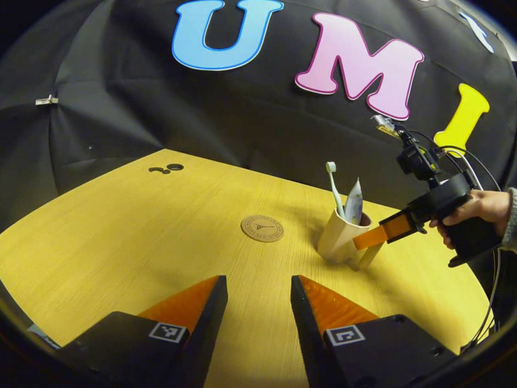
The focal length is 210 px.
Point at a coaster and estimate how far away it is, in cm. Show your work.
Location: (262, 228)
Edges: (241, 224), (284, 233)
Apparent size = √((284 - 241)² + (233 - 224)²) = 44 px
Actual size ≈ 9.4 cm
Depth = focal length × actual size / apparent size = 210 × 9.4 / 44 = 44.9 cm
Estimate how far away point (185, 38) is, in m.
0.425
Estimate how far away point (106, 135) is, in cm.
57.5
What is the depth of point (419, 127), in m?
0.480
